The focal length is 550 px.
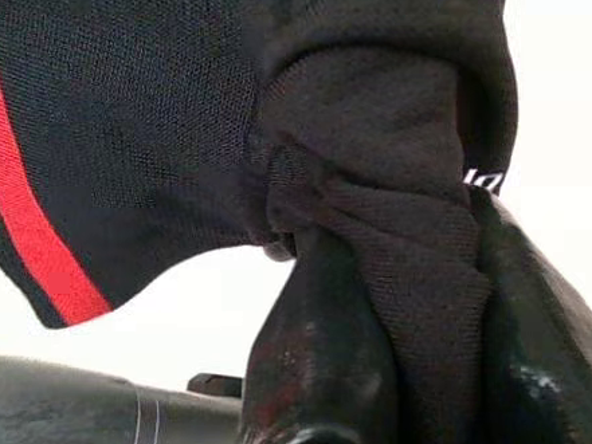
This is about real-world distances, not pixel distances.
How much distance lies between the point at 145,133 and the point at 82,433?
0.197 m

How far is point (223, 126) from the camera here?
9.9 centimetres

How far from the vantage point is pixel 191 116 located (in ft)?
0.332

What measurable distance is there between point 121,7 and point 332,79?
0.045m

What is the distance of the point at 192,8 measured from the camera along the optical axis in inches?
3.57

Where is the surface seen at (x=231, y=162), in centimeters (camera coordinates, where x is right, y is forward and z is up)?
(-1.2, 10.2, 1.1)

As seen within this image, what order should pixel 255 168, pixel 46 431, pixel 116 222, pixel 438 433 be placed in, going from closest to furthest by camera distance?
1. pixel 438 433
2. pixel 255 168
3. pixel 116 222
4. pixel 46 431

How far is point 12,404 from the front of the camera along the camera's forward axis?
0.236 meters

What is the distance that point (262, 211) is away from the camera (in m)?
0.106

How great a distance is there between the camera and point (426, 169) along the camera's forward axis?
64 mm

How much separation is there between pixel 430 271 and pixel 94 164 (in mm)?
80

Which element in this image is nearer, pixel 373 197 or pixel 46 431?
pixel 373 197

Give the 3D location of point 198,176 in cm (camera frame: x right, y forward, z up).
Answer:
(-1.9, 10.9, 0.9)

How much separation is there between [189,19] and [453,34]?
45 millimetres

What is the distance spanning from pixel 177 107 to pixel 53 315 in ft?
0.258

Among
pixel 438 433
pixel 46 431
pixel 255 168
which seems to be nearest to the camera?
pixel 438 433

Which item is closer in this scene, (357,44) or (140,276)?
(357,44)

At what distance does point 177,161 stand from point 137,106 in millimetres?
12

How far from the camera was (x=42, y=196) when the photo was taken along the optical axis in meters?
0.123

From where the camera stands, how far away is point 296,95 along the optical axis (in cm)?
7.4

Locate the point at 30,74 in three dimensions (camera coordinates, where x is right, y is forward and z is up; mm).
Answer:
(-49, 107, 27)

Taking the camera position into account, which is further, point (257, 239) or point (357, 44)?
point (257, 239)

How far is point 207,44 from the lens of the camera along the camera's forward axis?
0.304 ft
